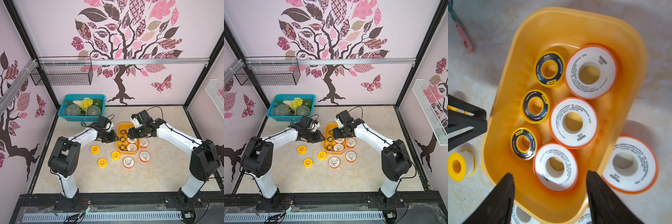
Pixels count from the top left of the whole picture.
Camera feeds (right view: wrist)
Prompt: What's the left-right and up-down distance between where the gripper is pointing and the storage box at (560,29)? (in centimetres)
Response: right: 1.2 cm, up: 10.3 cm

Prompt: Estimate how much forward motion is left before the fingertips come level with the storage box at (560,29). (in centimetres)
Response: 15.6 cm

